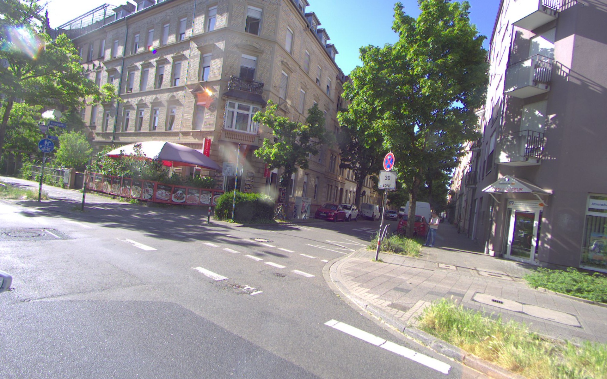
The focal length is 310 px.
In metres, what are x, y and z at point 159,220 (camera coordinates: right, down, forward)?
(-5.60, 0.82, 12.03)

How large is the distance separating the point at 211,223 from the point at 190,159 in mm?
7823

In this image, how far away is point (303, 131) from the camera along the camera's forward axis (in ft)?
60.1

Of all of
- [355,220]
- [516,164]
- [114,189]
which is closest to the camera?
[516,164]

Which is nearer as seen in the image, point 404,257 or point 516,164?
point 404,257

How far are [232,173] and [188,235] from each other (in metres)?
5.15

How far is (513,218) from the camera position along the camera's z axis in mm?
13289

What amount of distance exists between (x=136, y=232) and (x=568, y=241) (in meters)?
14.5

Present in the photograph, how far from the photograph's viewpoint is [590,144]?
11.1 meters

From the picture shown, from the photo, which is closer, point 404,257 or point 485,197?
point 404,257

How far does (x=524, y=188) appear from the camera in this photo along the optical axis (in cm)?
1178

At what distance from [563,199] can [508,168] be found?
2596 mm

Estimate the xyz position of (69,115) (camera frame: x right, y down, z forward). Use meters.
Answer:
(-22.78, -7.70, 30.21)

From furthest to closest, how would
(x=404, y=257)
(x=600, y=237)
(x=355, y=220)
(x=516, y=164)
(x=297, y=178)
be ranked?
(x=355, y=220) > (x=297, y=178) > (x=516, y=164) > (x=600, y=237) > (x=404, y=257)

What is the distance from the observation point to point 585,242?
11.5 m

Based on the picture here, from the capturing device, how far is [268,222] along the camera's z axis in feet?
51.9

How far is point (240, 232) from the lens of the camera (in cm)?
1160

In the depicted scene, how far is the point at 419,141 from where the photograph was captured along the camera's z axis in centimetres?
1429

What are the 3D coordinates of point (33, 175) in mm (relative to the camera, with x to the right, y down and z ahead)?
(-22304, -1805, 25596)

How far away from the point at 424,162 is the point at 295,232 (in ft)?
20.3

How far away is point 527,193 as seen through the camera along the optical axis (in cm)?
1244

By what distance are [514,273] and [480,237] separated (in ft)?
31.3

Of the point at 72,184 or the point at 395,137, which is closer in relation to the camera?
the point at 395,137
